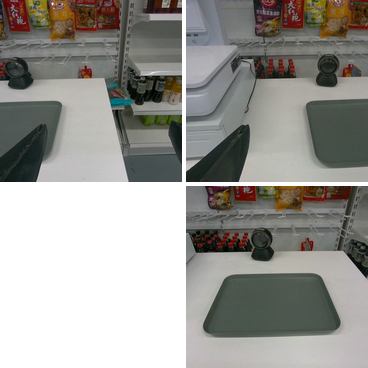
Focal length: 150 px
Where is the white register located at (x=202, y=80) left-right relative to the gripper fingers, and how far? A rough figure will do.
left 18 centimetres

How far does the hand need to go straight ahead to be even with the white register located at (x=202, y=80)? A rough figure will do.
roughly 18 centimetres

